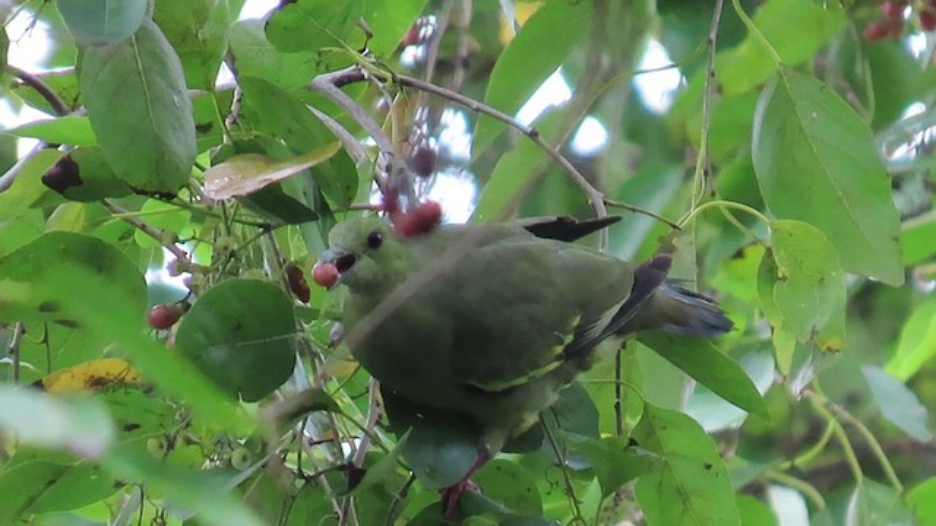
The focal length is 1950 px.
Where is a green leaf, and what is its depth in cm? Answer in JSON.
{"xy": [827, 173], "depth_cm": 114.1}
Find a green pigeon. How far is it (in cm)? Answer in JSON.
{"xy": [495, 316], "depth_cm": 131.2}
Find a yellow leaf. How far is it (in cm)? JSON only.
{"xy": [259, 171], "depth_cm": 98.2}
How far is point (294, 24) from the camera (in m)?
1.029
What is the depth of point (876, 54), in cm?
135.3
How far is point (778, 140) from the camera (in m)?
1.147
